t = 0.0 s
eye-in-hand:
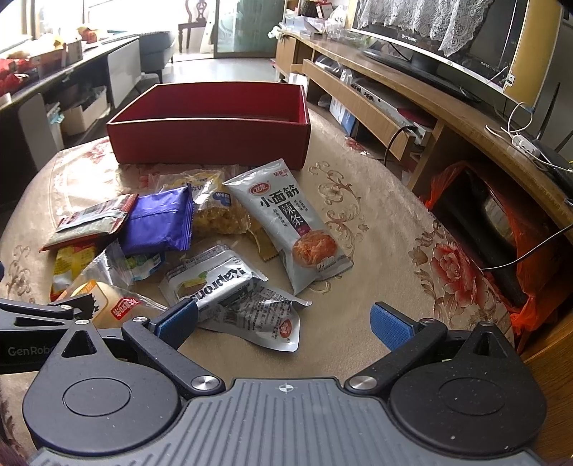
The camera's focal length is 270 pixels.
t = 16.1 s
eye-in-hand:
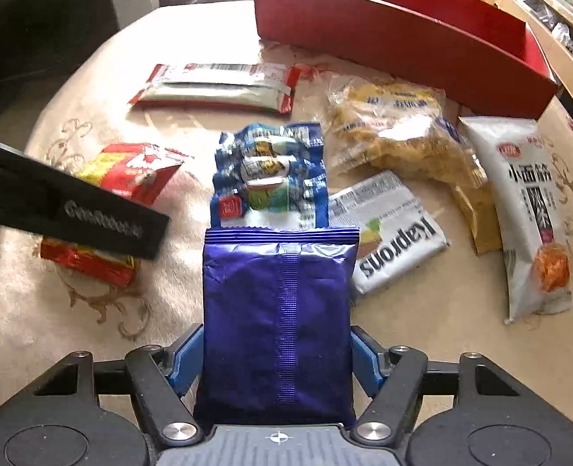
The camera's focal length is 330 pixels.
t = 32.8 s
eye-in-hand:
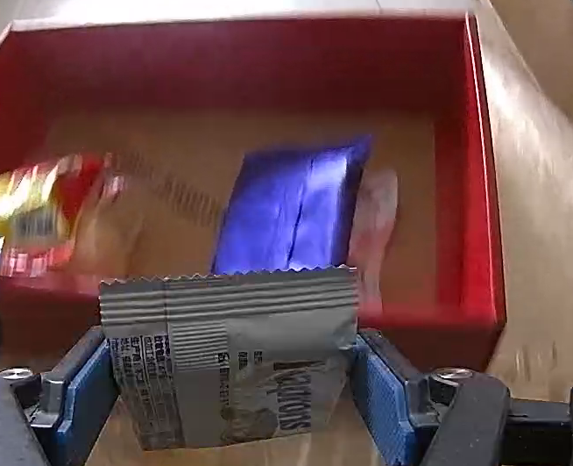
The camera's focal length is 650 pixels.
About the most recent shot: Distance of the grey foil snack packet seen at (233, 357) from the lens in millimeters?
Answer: 128 millimetres.
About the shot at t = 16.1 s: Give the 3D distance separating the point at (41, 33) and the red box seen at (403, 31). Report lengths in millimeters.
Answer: I get 682 millimetres.
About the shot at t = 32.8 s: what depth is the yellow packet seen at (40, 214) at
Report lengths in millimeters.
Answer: It's 261 millimetres away.
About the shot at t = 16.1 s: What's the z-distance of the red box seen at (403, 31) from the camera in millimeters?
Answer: I'd estimate 221 millimetres.
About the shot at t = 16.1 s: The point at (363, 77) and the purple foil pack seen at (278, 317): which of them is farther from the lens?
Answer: The point at (363, 77), it's more distant.
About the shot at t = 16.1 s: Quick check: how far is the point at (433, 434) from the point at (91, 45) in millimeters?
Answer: 705 millimetres or so.
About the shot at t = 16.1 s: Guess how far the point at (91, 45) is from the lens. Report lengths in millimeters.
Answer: 472 millimetres from the camera.
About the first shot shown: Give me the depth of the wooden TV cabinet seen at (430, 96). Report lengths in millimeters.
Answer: 392 millimetres, roughly.
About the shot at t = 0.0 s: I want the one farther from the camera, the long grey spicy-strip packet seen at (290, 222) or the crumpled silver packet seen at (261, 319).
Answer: I'd go with the long grey spicy-strip packet.
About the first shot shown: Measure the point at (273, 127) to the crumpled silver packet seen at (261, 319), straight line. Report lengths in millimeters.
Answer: ~219 millimetres
